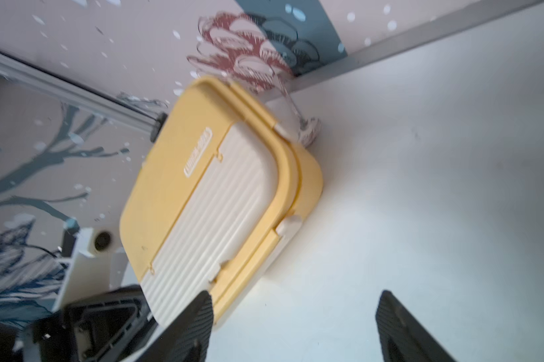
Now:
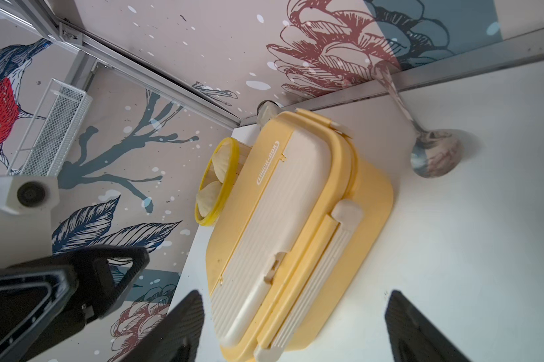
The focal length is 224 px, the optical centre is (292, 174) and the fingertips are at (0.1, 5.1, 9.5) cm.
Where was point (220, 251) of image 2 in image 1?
[144, 238]
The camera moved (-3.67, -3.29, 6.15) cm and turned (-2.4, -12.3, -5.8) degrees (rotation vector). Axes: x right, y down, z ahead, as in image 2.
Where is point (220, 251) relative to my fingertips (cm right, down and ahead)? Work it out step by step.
Same point in image 1: (144, 238)
Lens distortion: small
Without the rotation = (144, 238) rotated by (2.4, 12.3, 5.8) degrees = (202, 210)
Shift in y = 210 - 251 = -41 px
Pixels from centre = 210 - 174 = 36 px
Depth = (focal length * move down - pixels from centre * move ahead) / shift = (224 * (-3.29) - 36 * 6.15) / (-41) = (-736.96 - 221.4) / (-41) = -958.36 / (-41) = 23.4 cm
Right of the camera ≈ -7.5 cm
Down from the camera ≈ 7.5 cm
Offset = (right, down, depth) - fingertips = (-7.5, 7.5, 23.4) - (0.1, 5.1, 9.5) = (-7.6, 2.4, 13.9) cm
Is that point where the fingertips would close? no
